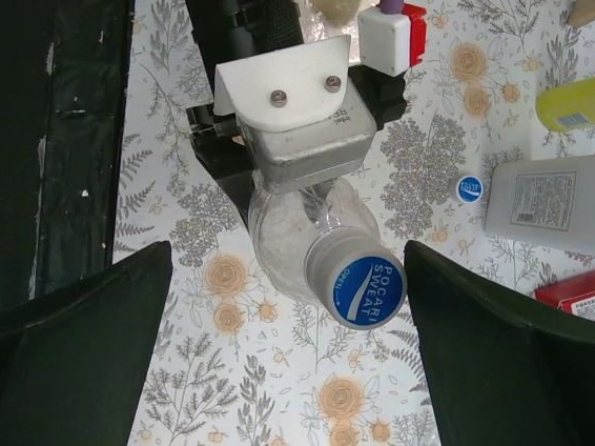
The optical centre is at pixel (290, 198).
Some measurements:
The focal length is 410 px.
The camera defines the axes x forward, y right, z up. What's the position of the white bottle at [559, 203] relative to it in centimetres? 32.4, 21.3, -0.4
